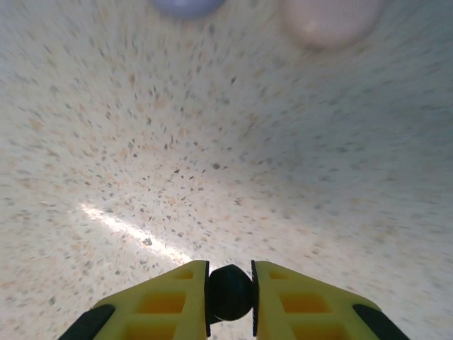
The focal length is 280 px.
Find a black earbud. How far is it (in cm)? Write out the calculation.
Position in the image: (230, 294)
Edge pixels: (228, 265), (232, 320)
Apparent span = √((232 - 228)² + (320 - 265)²) = 55 px
Actual span ≈ 1.7 cm
Distance from the camera = focal length × actual span / apparent span = 280 × 1.7 / 55 = 8.7 cm
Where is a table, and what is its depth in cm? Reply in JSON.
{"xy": [212, 156], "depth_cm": 15.9}
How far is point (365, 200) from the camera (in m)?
0.157
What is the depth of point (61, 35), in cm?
15.6
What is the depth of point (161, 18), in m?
0.151
